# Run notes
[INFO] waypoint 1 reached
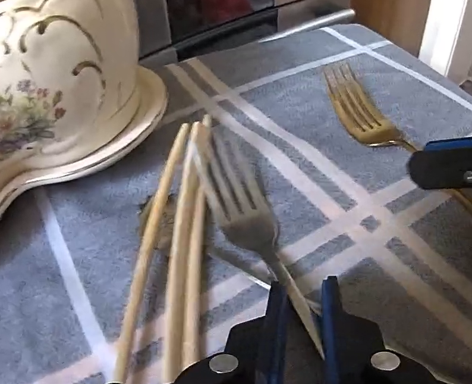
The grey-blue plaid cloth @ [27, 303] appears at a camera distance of 13.9 cm.
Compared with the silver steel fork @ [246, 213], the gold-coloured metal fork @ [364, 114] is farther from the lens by 4.1 cm.
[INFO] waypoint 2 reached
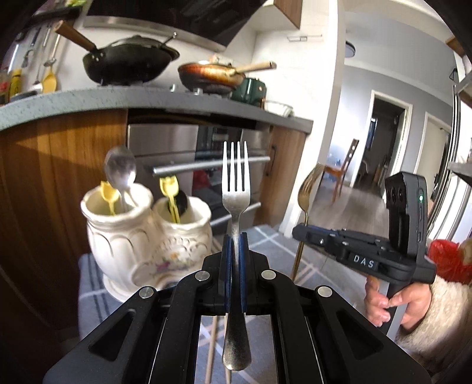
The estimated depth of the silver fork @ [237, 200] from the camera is 14.8 cm.
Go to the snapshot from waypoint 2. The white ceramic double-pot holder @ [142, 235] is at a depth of 16.8 cm.
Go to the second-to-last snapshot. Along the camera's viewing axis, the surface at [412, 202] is 15.6 cm out.
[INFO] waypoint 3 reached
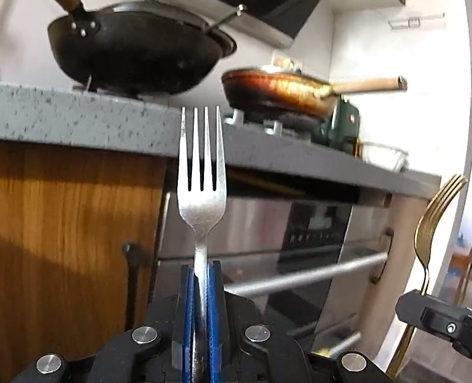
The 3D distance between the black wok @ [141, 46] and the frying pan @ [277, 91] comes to 35.0 cm.
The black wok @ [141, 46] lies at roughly 43.1 cm from the camera.
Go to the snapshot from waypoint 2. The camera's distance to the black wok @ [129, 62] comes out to 36.9 cm.
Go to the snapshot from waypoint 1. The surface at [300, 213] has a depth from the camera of 15.9 cm.
